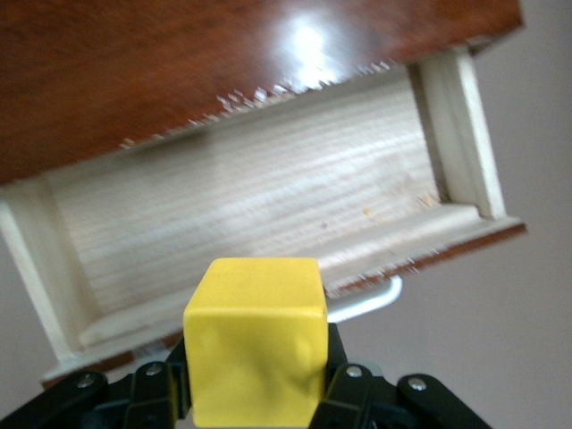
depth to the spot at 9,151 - 176 millimeters
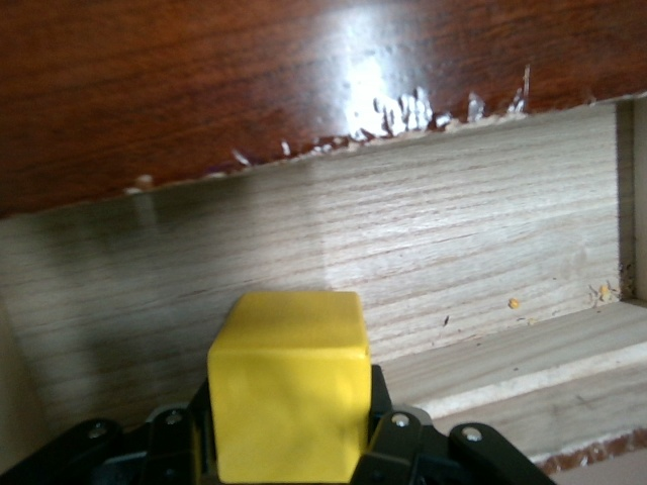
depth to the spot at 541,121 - 187 millimeters
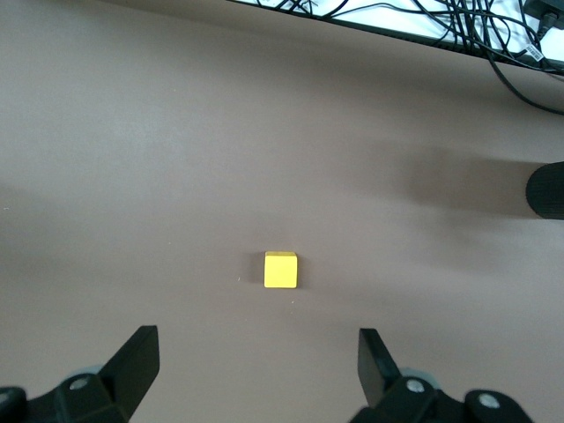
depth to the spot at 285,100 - 567 millimeters
